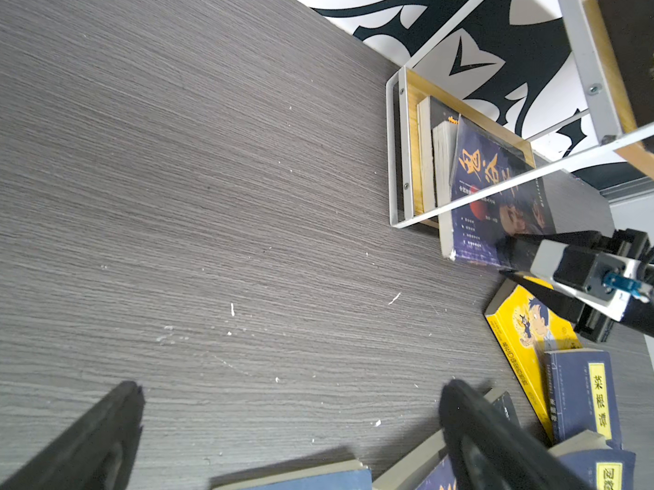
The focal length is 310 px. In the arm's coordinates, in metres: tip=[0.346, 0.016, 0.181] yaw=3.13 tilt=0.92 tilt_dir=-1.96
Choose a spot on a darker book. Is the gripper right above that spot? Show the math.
Darker book: pixel (653, 48)
Going straight down, the gripper lands at: (188, 371)
Error right in the image ≈ 0.254 m
Error up in the image ≈ 0.196 m
Image right, in the arm's axes = (cos(yaw), sin(yaw)) = (cos(3.13), sin(3.13)) = (-1.000, 0.012)
Image up, in the arm's axes = (-sin(yaw), cos(yaw)) = (-0.012, -1.000)
Move = error right * image right + error up * image up = 0.254 * (-1.000, 0.012) + 0.196 * (-0.012, -1.000) = (-0.256, -0.193) m
Goal = tip + move = (0.346, 0.016) + (-0.256, -0.193) = (0.090, -0.177) m
Distance to move = sqrt((-0.256)^2 + (-0.193)^2) = 0.321 m
Lined up (within 0.02 m)? 0.321 >= 0.02, so no
